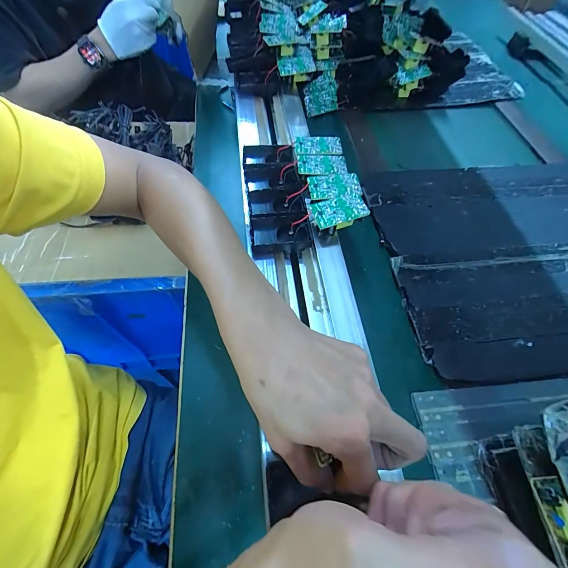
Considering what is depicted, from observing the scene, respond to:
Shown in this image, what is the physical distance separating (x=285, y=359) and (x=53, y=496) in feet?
0.97

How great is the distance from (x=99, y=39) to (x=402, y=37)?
607 millimetres

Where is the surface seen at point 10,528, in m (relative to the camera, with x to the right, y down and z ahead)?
(-0.247, 0.221, 0.273)

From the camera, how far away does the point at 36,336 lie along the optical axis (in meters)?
0.29

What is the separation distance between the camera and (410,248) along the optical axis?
1.386 ft

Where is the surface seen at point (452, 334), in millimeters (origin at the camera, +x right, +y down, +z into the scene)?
(200, 61, 358)

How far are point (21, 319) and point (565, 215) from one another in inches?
28.47

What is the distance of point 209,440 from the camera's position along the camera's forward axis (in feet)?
1.01

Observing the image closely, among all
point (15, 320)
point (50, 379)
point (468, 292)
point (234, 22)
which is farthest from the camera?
point (234, 22)

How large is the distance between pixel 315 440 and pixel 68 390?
0.28 metres

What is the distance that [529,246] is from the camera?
17.23 inches

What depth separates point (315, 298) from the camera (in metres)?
0.33

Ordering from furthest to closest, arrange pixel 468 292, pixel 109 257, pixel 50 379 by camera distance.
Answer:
pixel 109 257
pixel 468 292
pixel 50 379

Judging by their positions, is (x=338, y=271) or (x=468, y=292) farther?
(x=468, y=292)

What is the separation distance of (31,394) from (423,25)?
0.87 m

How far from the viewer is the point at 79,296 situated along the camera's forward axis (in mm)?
417

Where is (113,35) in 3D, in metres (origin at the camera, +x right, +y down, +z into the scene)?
(-0.336, -0.489, 0.594)

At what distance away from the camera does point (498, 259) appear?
0.42 m

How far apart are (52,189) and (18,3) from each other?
25.60 inches

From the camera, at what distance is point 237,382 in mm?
337

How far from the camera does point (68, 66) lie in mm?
623

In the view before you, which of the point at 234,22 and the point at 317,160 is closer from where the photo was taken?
the point at 317,160
